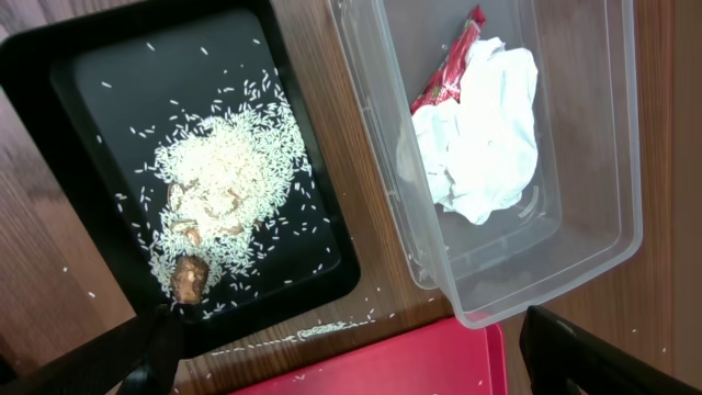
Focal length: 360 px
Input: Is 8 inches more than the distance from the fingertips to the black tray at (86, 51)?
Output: No.
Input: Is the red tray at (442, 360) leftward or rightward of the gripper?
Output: right
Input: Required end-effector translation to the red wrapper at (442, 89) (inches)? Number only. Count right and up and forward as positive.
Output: 3, 1, 10
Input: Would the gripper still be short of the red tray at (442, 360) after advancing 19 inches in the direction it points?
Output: No.
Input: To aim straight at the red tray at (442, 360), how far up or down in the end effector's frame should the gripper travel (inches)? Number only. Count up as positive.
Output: -11
